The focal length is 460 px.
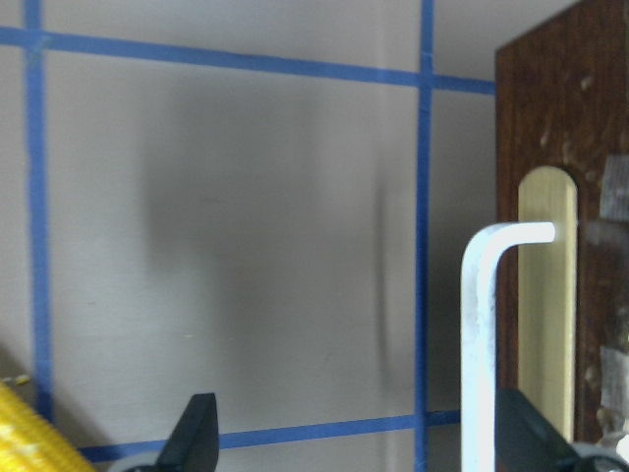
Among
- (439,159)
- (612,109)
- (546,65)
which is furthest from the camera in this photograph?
(439,159)

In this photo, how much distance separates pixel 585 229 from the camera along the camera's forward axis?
174 mm

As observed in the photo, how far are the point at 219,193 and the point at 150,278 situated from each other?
67 mm

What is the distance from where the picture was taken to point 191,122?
280 mm

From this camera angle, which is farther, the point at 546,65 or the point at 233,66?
the point at 233,66

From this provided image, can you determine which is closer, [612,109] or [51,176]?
[612,109]

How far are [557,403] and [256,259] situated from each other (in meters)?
0.18

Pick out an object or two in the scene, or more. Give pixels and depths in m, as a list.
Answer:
- white handle [479,345]: 0.187 m

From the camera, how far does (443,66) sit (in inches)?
12.72

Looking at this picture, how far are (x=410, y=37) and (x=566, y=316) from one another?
22.0 centimetres

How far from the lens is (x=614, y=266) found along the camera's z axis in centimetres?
16.3

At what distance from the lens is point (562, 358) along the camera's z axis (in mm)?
180

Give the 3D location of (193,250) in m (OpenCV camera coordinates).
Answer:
(-0.077, 0.008, 0.284)

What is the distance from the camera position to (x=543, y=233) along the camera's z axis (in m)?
0.19

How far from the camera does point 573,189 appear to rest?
0.18 metres

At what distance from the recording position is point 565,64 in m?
0.18

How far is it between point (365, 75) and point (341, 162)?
6.1cm

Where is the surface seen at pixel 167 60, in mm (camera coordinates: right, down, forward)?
(-90, -107, 274)
